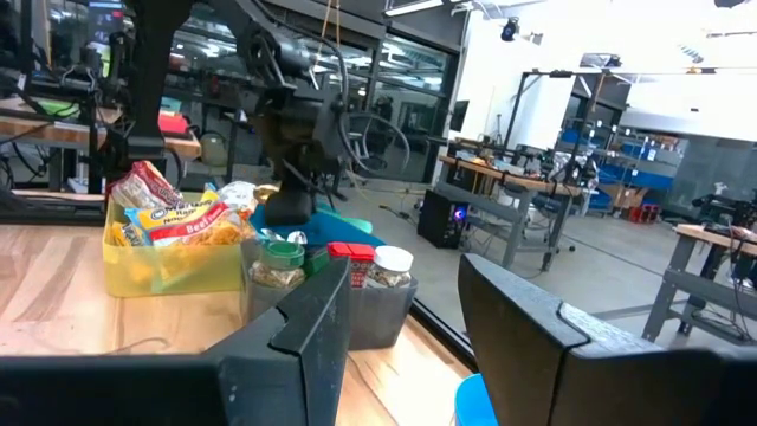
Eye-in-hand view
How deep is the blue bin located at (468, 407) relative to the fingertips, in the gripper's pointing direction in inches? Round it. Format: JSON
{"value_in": 6}
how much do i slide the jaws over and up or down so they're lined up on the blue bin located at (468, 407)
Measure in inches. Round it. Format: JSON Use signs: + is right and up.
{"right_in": 3, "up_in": -9}
